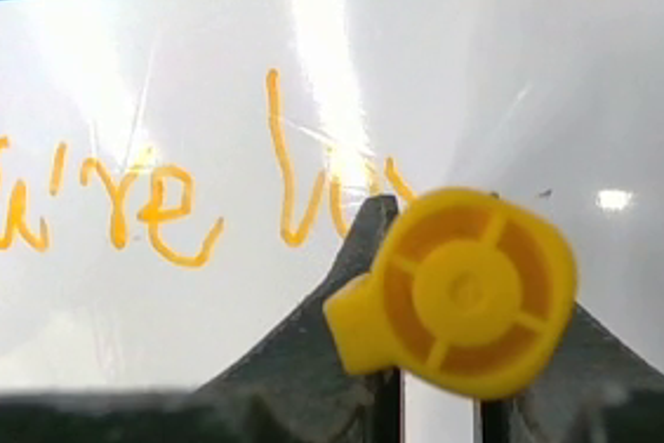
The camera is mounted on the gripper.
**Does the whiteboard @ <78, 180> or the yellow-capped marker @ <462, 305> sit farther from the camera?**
whiteboard

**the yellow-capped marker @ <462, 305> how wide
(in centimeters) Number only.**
1.8

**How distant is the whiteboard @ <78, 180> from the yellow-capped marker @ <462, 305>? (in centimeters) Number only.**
19.2

